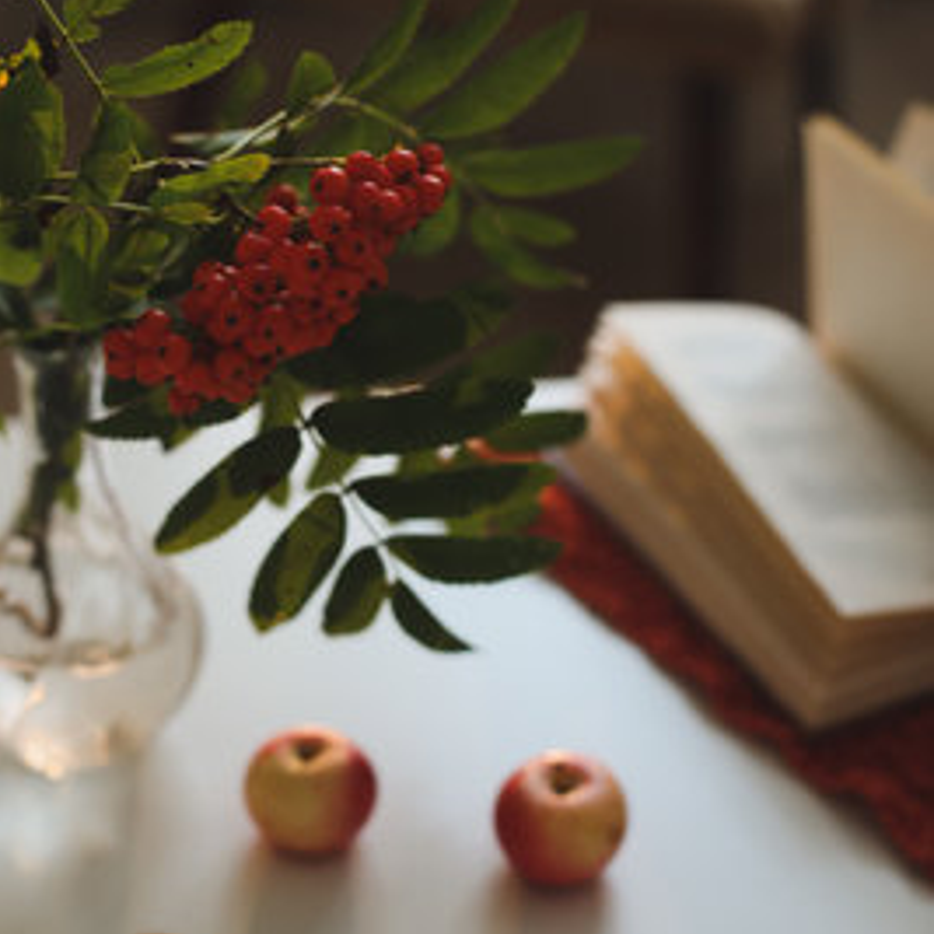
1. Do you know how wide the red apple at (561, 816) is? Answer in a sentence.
The width across the red apple at (561, 816) works out to 45 mm.
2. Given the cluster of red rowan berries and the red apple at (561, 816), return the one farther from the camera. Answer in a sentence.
For the cluster of red rowan berries versus the red apple at (561, 816), the deeper object is the red apple.
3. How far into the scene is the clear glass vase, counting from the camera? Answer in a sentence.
Looking through the camera, the clear glass vase is about 940 mm away.
